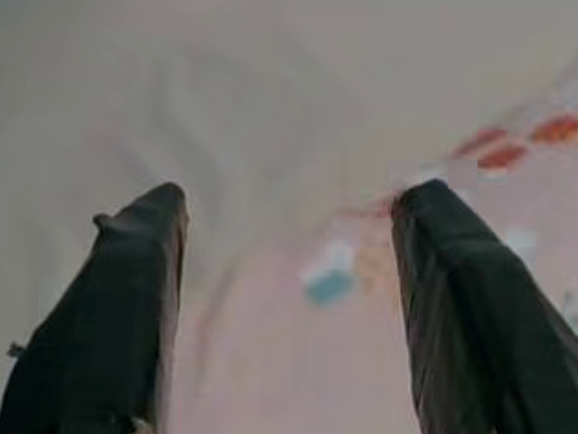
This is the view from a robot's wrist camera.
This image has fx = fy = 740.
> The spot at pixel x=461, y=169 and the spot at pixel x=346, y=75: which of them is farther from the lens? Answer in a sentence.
In terms of distance to the camera, between the spot at pixel x=461, y=169 and the spot at pixel x=346, y=75 the larger belongs to the spot at pixel x=346, y=75.
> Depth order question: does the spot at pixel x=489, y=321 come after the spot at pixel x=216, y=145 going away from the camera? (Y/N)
N.
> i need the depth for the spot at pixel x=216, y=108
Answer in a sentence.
The spot at pixel x=216, y=108 has a depth from the camera of 78.7 cm.
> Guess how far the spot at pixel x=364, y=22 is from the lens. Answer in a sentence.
The camera sees the spot at pixel x=364, y=22 at a depth of 87.5 cm.
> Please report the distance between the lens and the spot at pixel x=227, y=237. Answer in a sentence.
The scene depth at the spot at pixel x=227, y=237 is 65.0 cm.
